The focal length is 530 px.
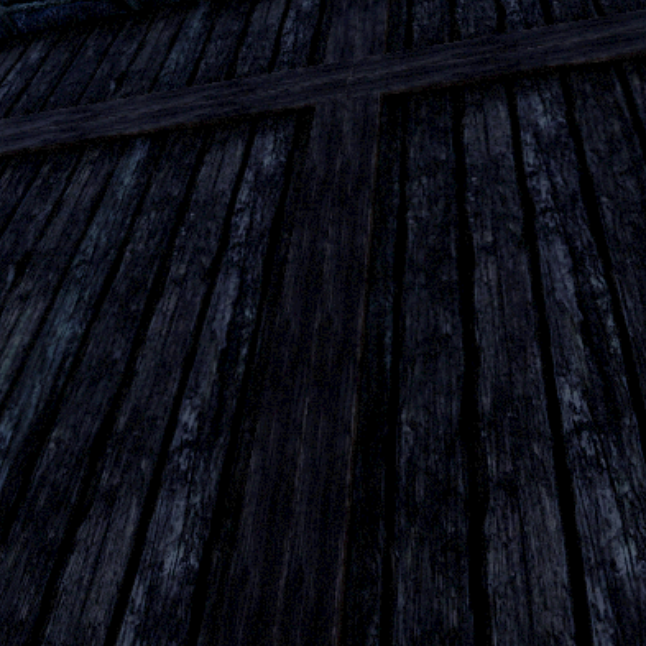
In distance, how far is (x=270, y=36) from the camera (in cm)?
300

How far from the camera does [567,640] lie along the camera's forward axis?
1106mm

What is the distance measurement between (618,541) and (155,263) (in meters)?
1.89

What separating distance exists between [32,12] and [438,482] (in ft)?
13.5

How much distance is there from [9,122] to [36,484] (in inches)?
88.8

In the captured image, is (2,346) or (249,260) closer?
(249,260)

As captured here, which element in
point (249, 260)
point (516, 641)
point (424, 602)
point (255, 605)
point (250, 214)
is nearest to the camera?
point (516, 641)

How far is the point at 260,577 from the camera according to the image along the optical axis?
4.55 ft

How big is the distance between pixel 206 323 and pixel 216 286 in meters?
0.16

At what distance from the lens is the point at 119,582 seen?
1.55m

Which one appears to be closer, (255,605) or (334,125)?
(255,605)

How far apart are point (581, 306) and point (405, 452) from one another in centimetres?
71

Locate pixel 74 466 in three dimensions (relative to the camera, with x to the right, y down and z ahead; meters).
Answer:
(-0.77, 0.46, 1.81)

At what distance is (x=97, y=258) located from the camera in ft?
7.75

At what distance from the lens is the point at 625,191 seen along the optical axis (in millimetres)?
1706

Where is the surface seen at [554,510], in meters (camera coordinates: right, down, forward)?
(0.59, 0.48, 1.25)

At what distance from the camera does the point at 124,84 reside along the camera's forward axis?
3.15 m

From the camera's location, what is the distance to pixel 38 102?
3.31 metres

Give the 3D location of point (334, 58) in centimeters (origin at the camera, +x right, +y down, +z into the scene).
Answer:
(8, -131, 264)

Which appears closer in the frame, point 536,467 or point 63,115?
point 536,467

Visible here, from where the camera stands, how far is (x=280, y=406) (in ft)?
5.40

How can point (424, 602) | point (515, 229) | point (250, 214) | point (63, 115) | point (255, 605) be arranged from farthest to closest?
point (63, 115) > point (250, 214) > point (515, 229) > point (255, 605) > point (424, 602)

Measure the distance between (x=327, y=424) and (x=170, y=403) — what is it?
579 mm
